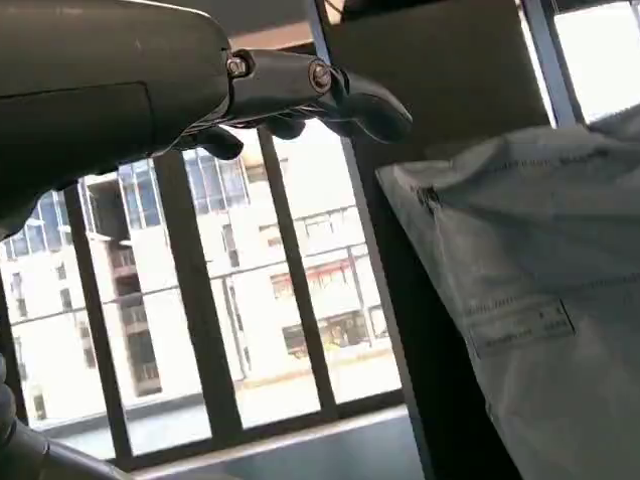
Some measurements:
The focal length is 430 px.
(1) Pixel x=339, y=56 and pixel x=495, y=37: distance in centimeters?
Solution: 8.8 cm
(2) Range to pixel x=416, y=30 in centimeters?
Solution: 25.1 cm
(3) Length of the straight line joining pixel x=436, y=103 and pixel x=329, y=43 in centimeters?
Solution: 7.1 cm
(4) Give the depth of pixel x=329, y=43 relative to the camera. (in centimeters)
Solution: 25.2 cm
(5) Distance of pixel x=416, y=30 relative to pixel x=518, y=38 in centimeters?
Solution: 5.7 cm
(6) Pixel x=339, y=56 is less than 12 cm from camera, true?
Solution: no
